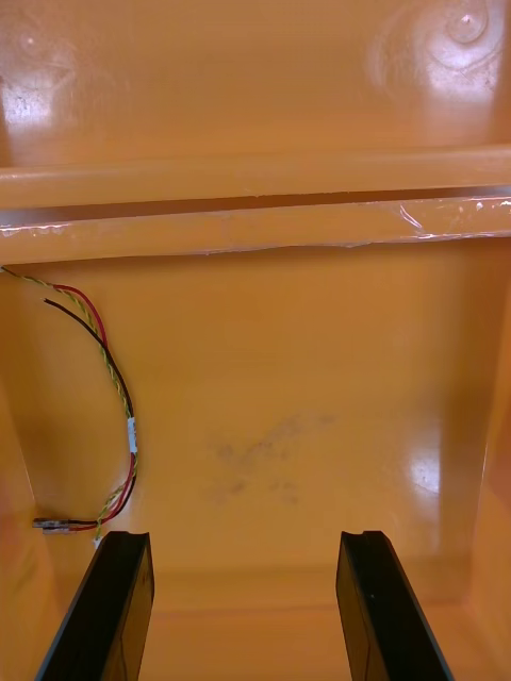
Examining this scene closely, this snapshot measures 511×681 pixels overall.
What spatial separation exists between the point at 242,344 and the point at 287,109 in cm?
12.6

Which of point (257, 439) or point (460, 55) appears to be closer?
point (460, 55)

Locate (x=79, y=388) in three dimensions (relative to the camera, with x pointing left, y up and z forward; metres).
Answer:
(0.101, -0.030, 0.254)

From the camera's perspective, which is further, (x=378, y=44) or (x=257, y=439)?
(x=257, y=439)

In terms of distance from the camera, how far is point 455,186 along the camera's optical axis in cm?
16.0

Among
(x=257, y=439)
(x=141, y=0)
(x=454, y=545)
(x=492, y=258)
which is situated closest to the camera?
(x=141, y=0)

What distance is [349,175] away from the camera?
15.8cm

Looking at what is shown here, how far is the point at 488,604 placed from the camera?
0.923 ft

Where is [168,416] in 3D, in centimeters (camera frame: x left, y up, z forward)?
(4.8, -4.7, 26.0)

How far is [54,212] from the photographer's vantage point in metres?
0.163

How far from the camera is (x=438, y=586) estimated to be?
30.5 centimetres

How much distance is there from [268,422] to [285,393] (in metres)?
0.023

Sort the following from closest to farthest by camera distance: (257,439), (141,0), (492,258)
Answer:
(141,0) → (492,258) → (257,439)

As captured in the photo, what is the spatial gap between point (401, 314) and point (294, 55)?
0.145 meters

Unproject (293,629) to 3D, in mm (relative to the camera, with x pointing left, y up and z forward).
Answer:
(-34, -209, 300)

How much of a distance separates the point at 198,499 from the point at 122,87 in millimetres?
243

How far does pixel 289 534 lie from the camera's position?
0.946ft

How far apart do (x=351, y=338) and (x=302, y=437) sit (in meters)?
0.070

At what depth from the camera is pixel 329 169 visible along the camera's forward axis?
0.517 feet

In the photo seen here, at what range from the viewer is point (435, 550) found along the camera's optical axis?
294mm

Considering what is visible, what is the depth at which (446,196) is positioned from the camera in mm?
161

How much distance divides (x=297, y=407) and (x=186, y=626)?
0.191 meters

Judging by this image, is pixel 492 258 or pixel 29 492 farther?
pixel 29 492
